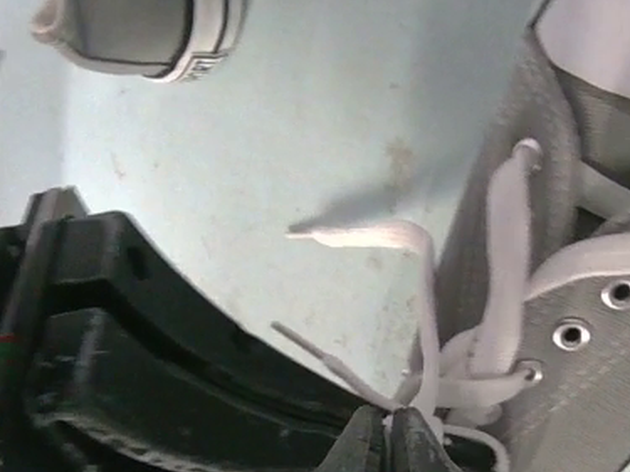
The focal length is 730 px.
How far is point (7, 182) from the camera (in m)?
0.42
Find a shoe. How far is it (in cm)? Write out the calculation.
Position in the image: (143, 12)
Edge pixels: (44, 5), (242, 5)
Size in pixels = 242 - 44 = 198 px
Actual size ≈ 7.1 cm
Distance = focal length * actual size / size in pixels = 730 * 7.1 / 198 = 26.2 cm
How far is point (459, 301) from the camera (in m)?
0.21
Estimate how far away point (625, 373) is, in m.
0.18
